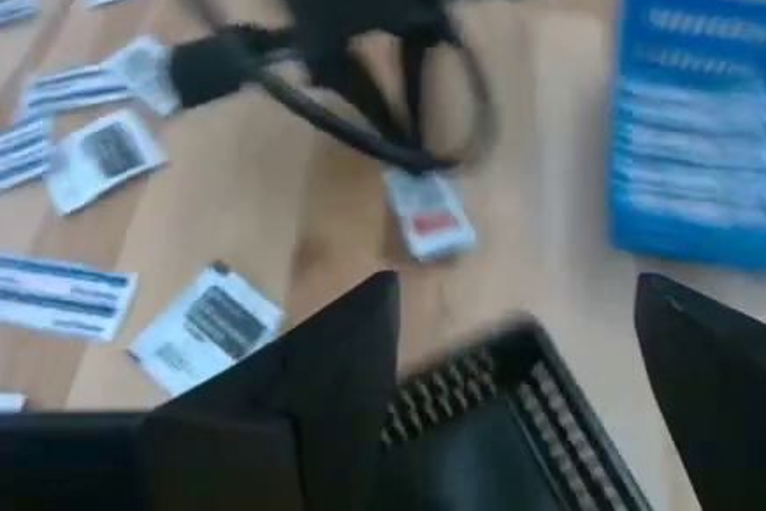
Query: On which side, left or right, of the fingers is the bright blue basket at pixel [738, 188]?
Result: It's right for the bright blue basket at pixel [738, 188].
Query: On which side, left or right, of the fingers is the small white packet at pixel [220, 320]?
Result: It's left for the small white packet at pixel [220, 320].
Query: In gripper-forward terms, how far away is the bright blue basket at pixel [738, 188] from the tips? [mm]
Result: 194 millimetres.
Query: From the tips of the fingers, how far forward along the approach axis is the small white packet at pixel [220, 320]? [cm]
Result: Around 13.5 centimetres forward.
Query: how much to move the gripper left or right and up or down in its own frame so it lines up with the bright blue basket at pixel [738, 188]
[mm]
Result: Aligning the claw with the bright blue basket at pixel [738, 188] in the tool frame takes 137 millimetres right and 49 millimetres down.
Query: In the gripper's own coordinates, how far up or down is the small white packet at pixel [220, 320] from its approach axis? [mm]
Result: The gripper's vertical error to the small white packet at pixel [220, 320], expressed in its own frame, is 94 millimetres down.
